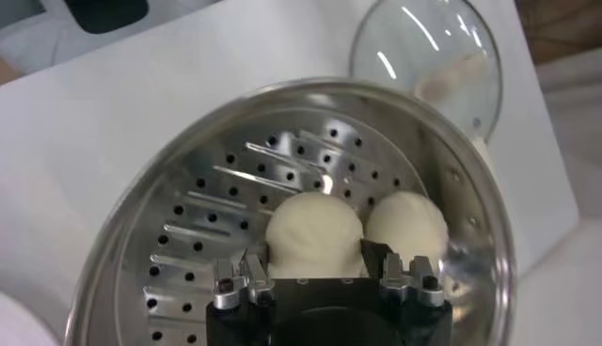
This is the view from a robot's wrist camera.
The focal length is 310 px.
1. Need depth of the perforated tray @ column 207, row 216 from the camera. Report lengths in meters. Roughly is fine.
about 0.23 meters
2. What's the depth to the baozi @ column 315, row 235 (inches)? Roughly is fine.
about 9 inches
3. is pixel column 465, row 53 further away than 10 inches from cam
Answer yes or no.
yes
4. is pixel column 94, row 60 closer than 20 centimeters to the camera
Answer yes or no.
no
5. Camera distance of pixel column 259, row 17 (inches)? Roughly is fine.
about 15 inches
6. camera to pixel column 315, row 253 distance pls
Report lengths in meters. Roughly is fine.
about 0.23 meters
